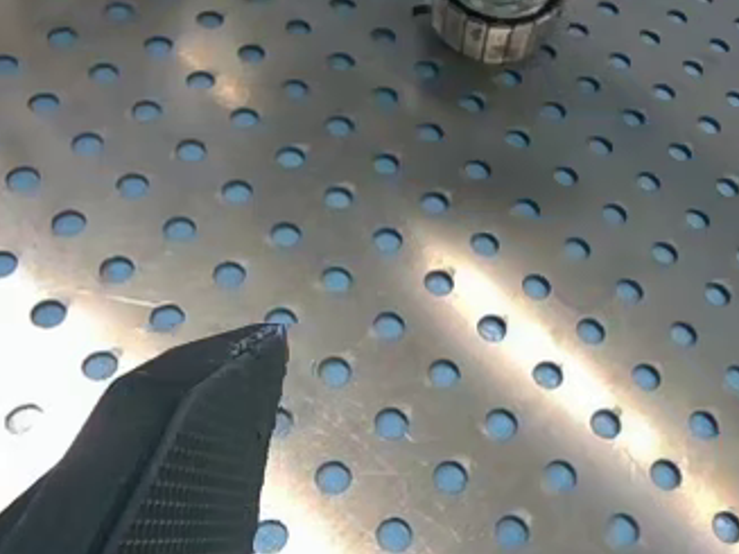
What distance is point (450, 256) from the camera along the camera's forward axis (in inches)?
7.96

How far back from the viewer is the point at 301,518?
0.166 metres

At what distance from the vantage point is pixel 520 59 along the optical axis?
240 millimetres

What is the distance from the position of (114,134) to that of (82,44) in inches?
1.16

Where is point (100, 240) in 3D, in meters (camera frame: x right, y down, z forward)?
(-0.054, -0.007, 0.193)

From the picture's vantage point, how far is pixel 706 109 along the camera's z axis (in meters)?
0.241

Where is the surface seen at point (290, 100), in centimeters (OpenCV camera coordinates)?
(-1.9, -4.3, 22.1)

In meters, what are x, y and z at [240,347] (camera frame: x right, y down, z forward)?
(-0.013, 0.007, 0.093)

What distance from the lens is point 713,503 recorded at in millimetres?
177

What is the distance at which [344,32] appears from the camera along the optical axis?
0.775 ft

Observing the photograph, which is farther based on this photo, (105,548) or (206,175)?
(206,175)

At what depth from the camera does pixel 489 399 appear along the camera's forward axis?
18.4 cm

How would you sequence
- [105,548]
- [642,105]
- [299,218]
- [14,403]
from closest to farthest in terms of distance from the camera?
[105,548]
[14,403]
[299,218]
[642,105]

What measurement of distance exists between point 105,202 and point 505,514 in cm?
10.5

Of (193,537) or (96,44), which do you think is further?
(96,44)

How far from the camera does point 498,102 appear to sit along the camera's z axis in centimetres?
23.0

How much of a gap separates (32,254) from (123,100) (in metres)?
0.045

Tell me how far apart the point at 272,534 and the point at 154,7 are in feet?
0.447

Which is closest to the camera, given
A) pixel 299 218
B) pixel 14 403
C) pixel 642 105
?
pixel 14 403

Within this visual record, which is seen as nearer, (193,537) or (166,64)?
(193,537)

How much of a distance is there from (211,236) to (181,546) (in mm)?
126

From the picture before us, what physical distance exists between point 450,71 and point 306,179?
0.054 m

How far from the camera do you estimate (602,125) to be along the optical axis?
0.231 metres
